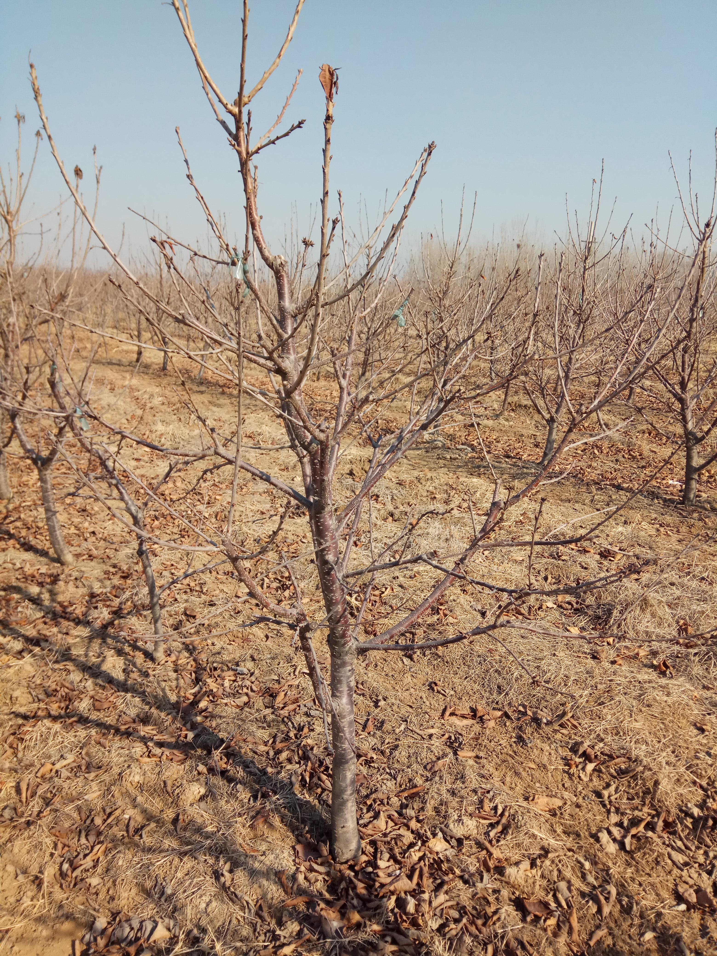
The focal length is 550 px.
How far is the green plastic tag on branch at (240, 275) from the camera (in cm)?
110.8
